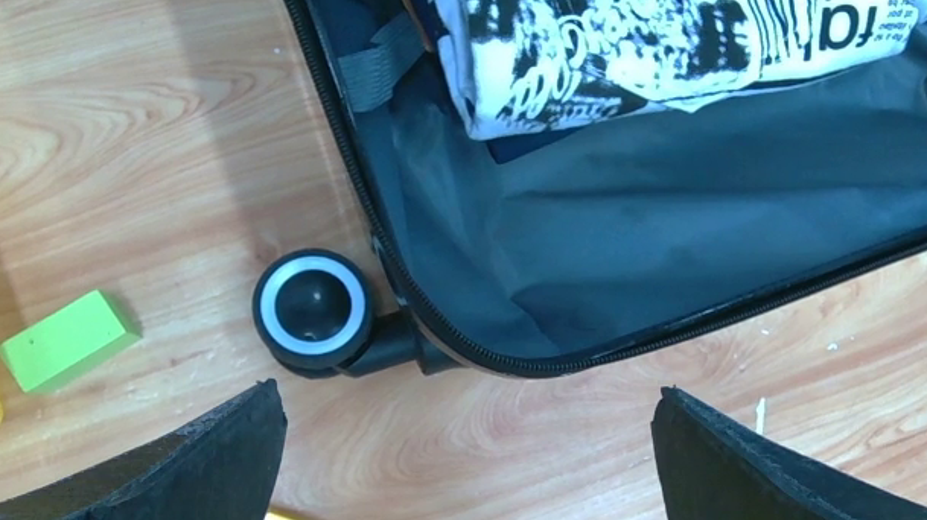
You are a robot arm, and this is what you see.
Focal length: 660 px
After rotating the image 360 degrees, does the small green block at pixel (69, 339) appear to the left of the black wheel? yes
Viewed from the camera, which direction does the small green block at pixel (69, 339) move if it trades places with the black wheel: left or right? right
